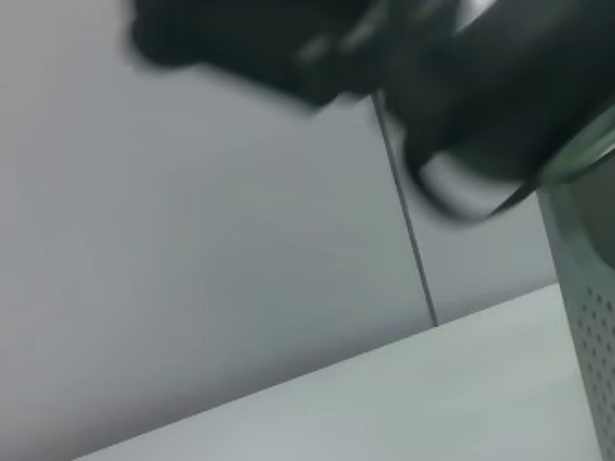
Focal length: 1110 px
> How far is the point at (x=588, y=338) from me, looking through this camera? In m, please. Return JSON.
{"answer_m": 0.433}
> How far is it from the point at (x=318, y=15) over to the point at (x=588, y=338)? In m, please. Return JSON.
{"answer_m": 0.170}
> the depth at the point at (x=318, y=15)? In m, please. Return JSON.
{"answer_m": 0.364}
> how far between the point at (x=379, y=166) and the point at (x=331, y=195)
In m, please. Return JSON.
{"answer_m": 0.038}
> I want to know how far the point at (x=331, y=195) is from the camera. In m, please. Return JSON.
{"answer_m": 0.759}
> The point at (x=384, y=406) or the point at (x=601, y=19): which one is farther away from the camera? Return JSON.
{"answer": "point at (x=384, y=406)"}
